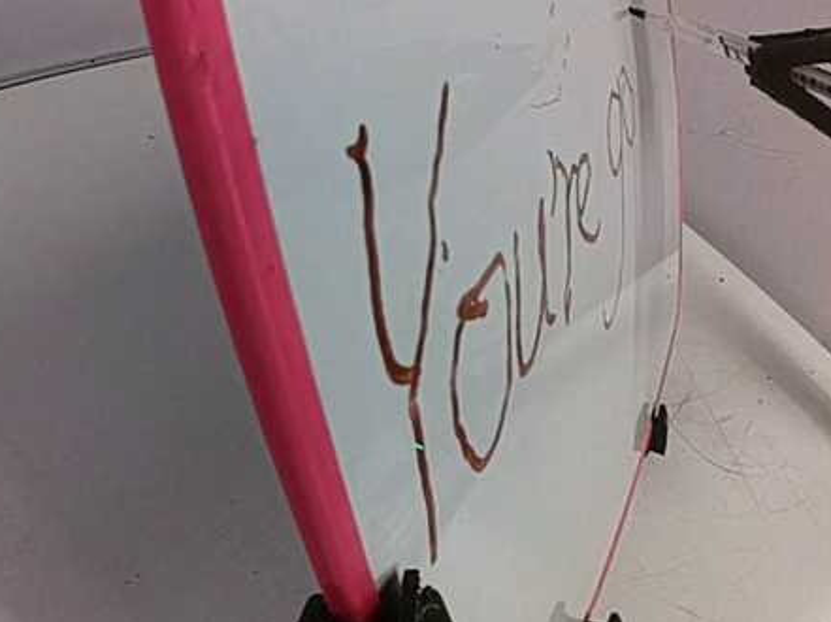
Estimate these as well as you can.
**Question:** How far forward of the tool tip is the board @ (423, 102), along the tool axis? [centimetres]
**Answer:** 2.7

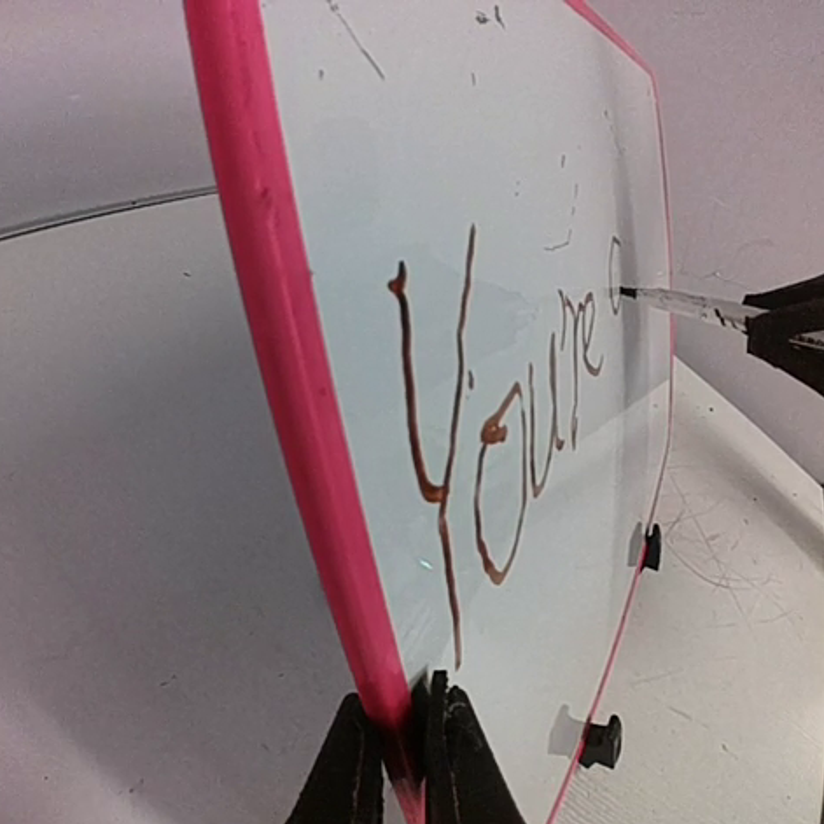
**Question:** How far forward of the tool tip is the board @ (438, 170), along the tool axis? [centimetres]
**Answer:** 2.2

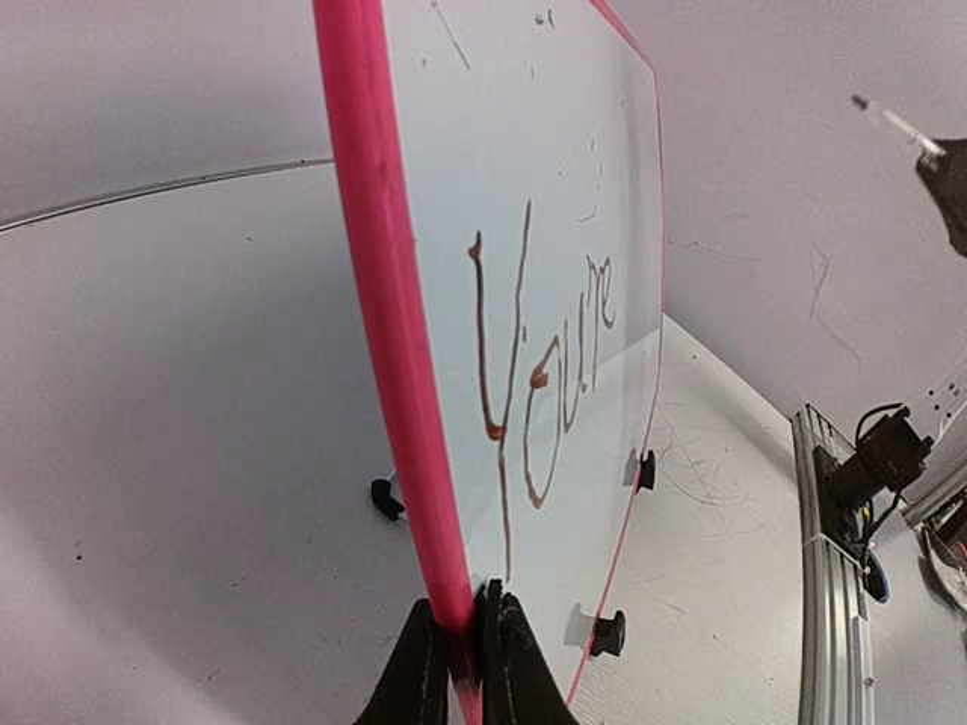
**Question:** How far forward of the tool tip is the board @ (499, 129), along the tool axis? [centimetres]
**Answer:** 3.0

